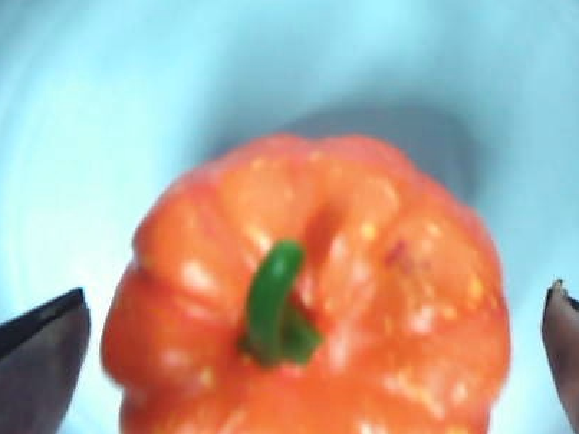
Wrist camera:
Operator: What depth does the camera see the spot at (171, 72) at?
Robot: Approximately 6.3 in.
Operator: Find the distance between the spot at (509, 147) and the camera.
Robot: Approximately 6.2 in.
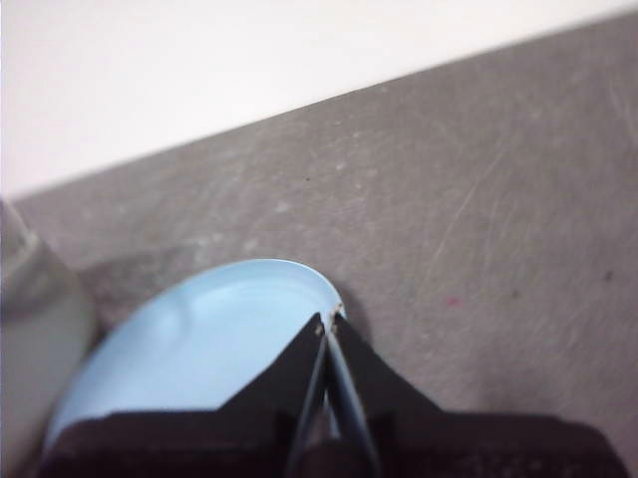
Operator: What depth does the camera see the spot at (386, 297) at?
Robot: Approximately 12.4 in.
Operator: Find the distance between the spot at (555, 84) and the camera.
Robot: Approximately 19.6 in.
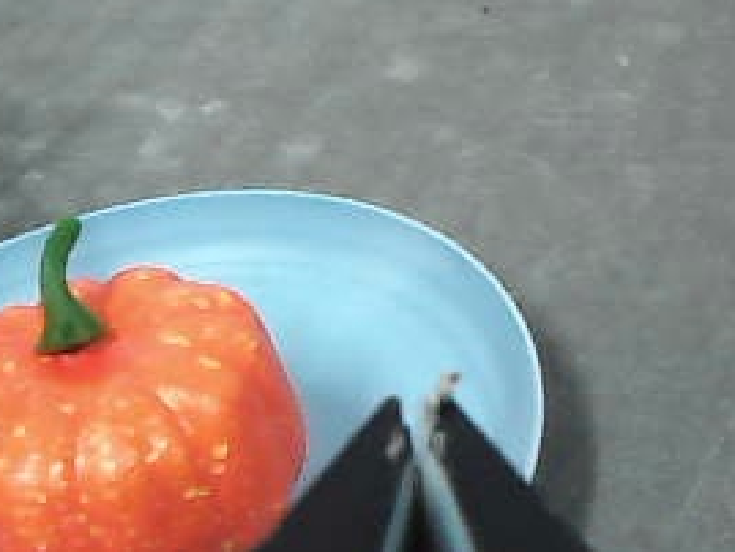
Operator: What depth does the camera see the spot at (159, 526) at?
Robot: Approximately 9.7 in.
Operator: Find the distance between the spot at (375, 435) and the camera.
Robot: Approximately 4.7 in.
